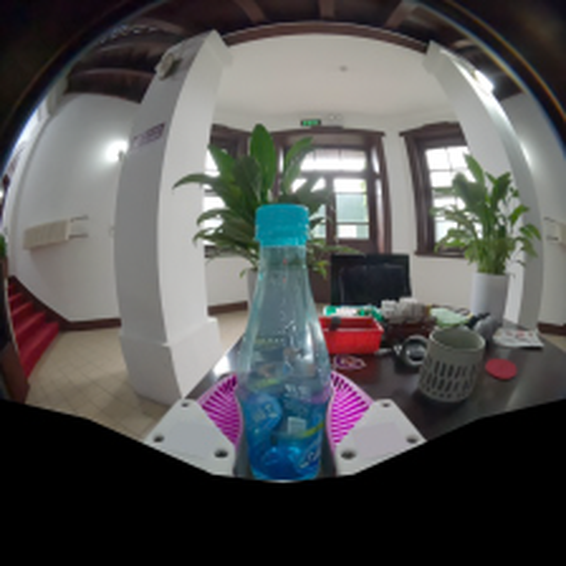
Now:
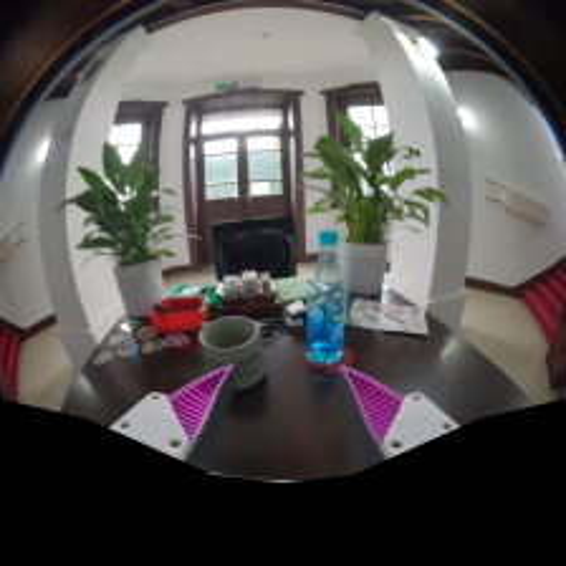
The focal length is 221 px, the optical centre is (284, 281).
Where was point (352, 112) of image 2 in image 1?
[429, 155]
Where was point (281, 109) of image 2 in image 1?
[364, 151]
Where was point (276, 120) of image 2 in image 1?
[360, 162]
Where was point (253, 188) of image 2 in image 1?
[341, 230]
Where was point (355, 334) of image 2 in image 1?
[506, 351]
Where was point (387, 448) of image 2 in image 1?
on the gripper
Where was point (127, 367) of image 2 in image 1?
hidden
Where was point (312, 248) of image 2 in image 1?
hidden
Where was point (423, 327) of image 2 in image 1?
[539, 342]
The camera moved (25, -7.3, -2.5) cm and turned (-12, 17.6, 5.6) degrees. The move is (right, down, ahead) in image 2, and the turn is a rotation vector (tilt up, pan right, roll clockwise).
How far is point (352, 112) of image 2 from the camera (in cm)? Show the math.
Match in image 1: (429, 155)
Lens distortion: too large to triangulate
Estimated depth ≈ 265.1 cm
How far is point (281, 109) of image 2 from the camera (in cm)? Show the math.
Match in image 1: (364, 151)
Lens distortion: too large to triangulate
Estimated depth ≈ 289.7 cm
